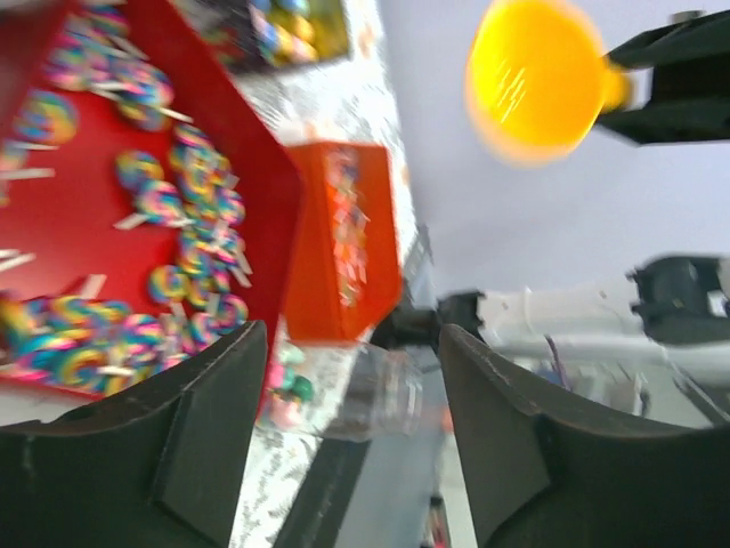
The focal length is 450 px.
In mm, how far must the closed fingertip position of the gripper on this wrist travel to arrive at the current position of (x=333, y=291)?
237

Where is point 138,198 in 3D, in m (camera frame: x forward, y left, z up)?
(0.251, 0.123, 0.045)

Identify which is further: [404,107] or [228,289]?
[404,107]

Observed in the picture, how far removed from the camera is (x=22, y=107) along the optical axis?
0.159 metres

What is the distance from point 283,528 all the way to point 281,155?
1.061 ft

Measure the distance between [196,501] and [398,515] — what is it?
28.65 inches

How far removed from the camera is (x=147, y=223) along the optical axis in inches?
10.45

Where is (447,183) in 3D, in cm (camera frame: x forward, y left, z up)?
(84.7, -17.4, 17.9)

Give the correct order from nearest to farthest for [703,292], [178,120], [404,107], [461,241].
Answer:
[178,120] → [703,292] → [404,107] → [461,241]

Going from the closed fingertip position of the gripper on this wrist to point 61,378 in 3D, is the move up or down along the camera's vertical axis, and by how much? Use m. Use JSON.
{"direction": "down", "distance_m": 0.026}

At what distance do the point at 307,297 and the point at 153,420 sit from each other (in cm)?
32.5

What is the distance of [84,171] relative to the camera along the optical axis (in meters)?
0.228

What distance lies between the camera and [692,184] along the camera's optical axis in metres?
0.721

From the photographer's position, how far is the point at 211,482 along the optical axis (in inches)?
3.86

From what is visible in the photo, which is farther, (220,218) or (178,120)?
(220,218)

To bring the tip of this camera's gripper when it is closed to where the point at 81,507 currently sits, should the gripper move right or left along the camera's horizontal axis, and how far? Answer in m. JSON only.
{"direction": "left", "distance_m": 0.034}

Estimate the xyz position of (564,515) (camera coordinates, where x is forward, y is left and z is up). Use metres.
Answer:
(0.064, -0.030, -0.034)

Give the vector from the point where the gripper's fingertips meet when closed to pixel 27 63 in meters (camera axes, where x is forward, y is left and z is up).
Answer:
(0.015, 0.120, 0.098)

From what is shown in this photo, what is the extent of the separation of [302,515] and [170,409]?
1.361 ft

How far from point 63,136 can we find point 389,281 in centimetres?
40.2

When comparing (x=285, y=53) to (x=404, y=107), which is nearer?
(x=285, y=53)

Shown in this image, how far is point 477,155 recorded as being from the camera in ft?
2.634

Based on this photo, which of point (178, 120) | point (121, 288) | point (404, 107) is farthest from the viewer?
point (404, 107)

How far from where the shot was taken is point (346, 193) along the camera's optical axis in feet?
1.691

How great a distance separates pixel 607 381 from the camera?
99.4cm

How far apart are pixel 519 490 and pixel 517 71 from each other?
0.202 metres

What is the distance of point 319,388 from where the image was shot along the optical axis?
0.334 meters
